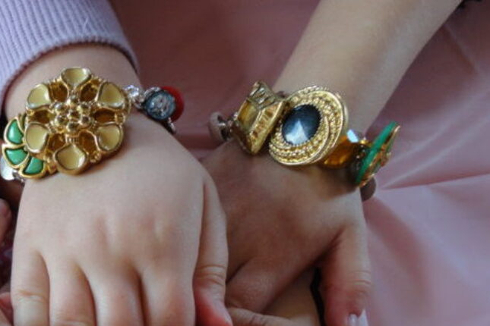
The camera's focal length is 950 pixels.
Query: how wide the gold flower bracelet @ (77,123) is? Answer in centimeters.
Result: 3.2 centimeters.
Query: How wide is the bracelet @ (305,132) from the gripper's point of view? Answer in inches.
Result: 1.1 inches.
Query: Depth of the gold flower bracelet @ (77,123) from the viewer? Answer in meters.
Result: 0.313 meters.
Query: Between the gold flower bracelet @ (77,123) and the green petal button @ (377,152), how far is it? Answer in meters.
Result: 0.103 meters.
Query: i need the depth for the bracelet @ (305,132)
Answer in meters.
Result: 0.330 meters.
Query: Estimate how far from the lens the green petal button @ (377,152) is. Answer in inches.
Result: 12.8 inches.
